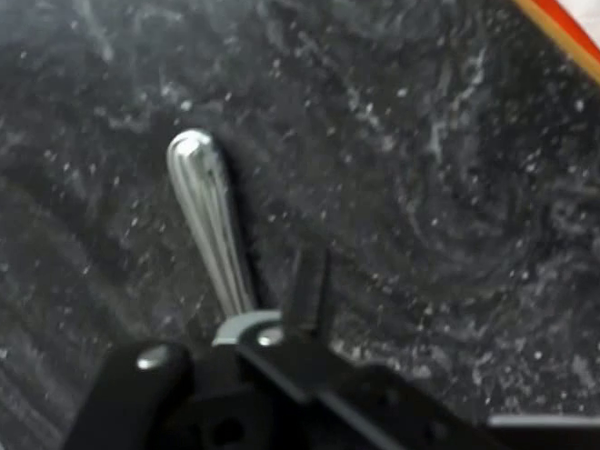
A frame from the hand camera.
excess range of the silver metal knife near column 208, row 219 relative to the spot at pixel column 305, row 312: 4.6 inches
Distance (the black-grey speckled stone-look counter near column 394, row 177, the silver metal knife near column 208, row 219): 2.8 inches
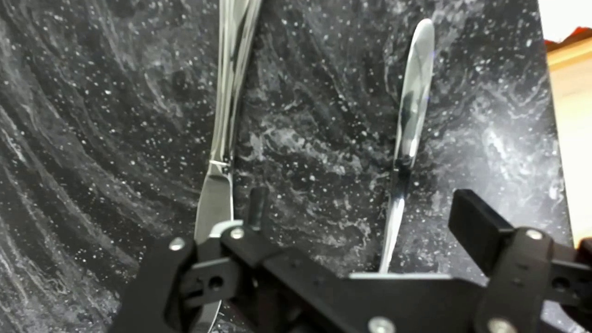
Distance (the spot at pixel column 53, row 179, the knife near column 224, row 92): 4.1 inches
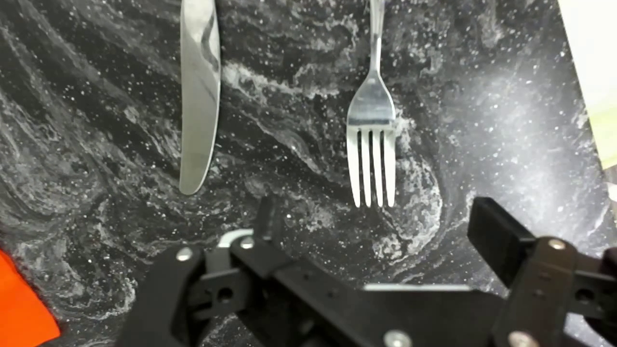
Distance (the spot at pixel column 46, row 93, the fork near column 372, row 111): 7.0 inches
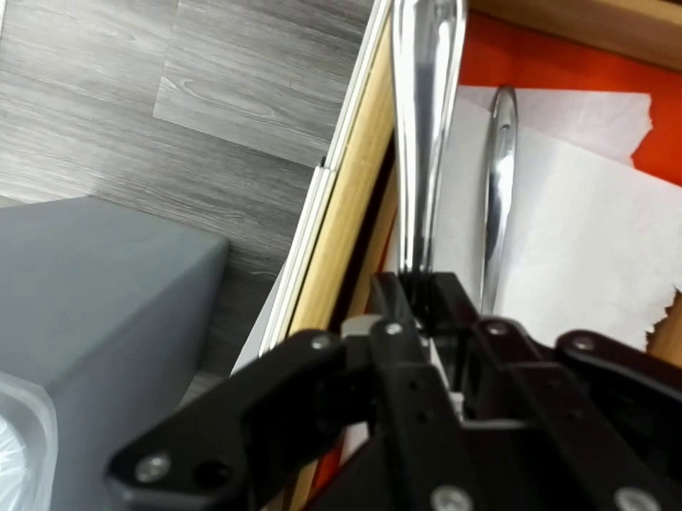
Distance (the knife near column 428, row 85, the fork near column 501, row 163): 3.6 inches
